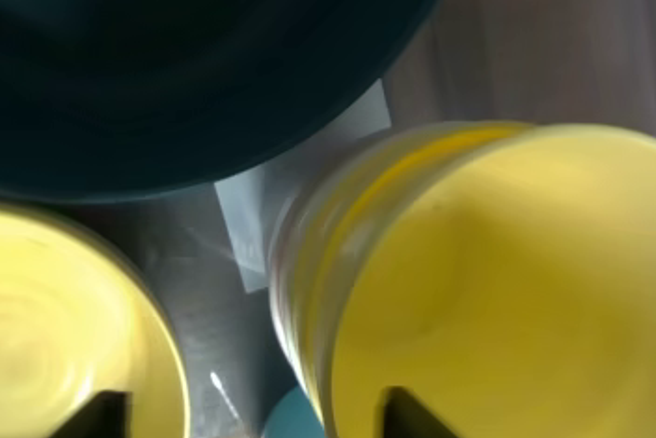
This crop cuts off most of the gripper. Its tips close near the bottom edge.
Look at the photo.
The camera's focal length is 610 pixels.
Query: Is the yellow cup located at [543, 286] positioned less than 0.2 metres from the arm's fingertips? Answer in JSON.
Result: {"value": true}
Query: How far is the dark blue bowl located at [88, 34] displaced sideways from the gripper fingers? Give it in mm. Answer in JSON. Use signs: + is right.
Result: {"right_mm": -47}
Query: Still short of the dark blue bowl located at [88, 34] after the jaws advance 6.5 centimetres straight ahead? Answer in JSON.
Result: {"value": true}
